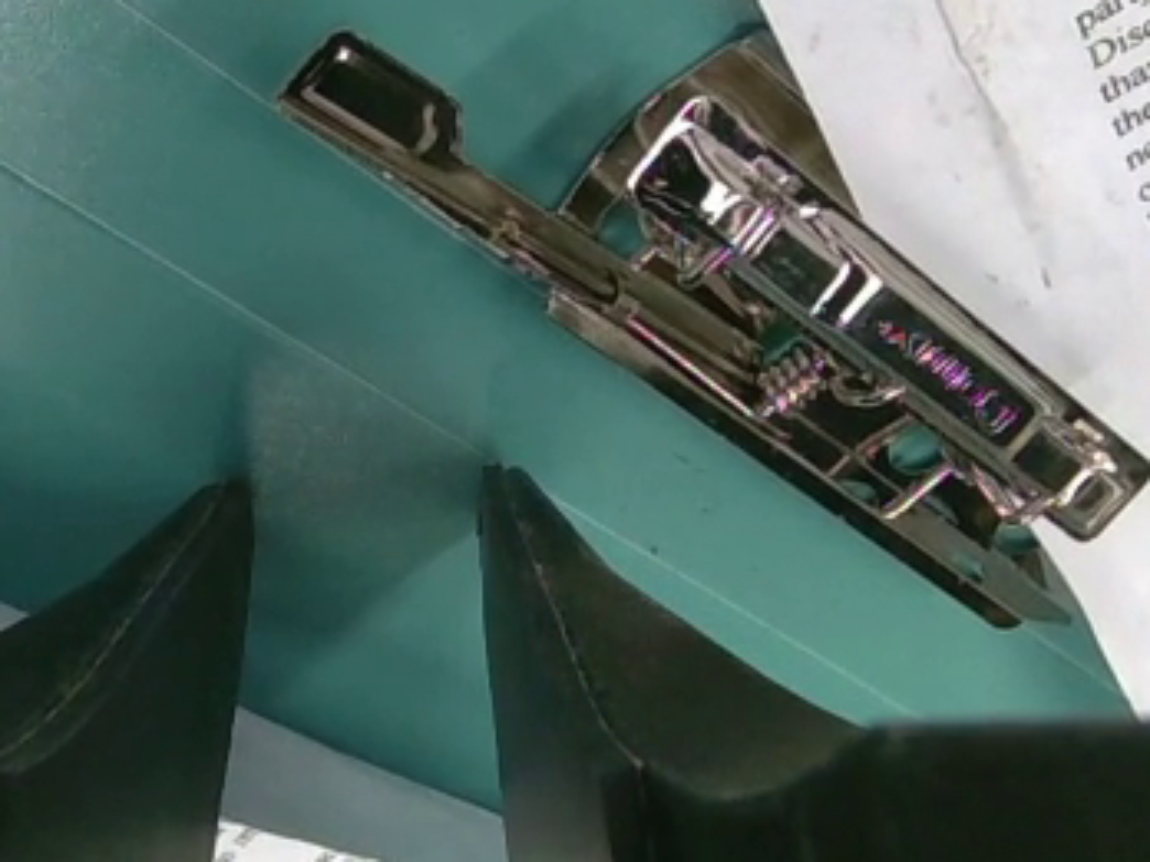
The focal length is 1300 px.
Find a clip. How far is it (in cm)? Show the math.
Location: (943, 397)
Endpoints: (653, 385), (828, 156)
Size in the image = √((828 − 653)² + (385 − 156)²) = 288 px
Real size ≈ 2.9 cm
Depth = focal length × real size / size in the image = 1300 × 2.9 / 288 = 13.1 cm
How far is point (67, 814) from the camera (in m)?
0.07
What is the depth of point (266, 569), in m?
0.16
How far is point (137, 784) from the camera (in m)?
0.09
